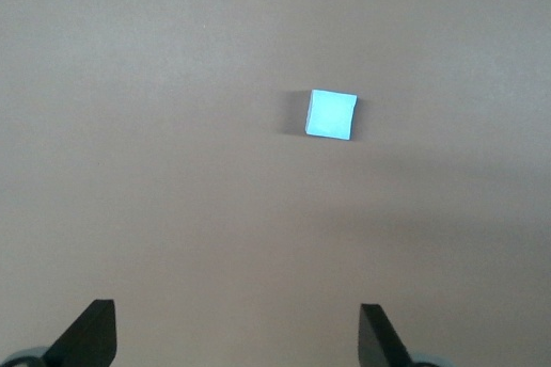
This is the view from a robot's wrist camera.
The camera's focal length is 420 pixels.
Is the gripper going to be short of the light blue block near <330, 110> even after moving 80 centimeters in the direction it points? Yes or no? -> no
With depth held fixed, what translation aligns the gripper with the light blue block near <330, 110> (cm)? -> right 10.2 centimeters, up 11.0 centimeters
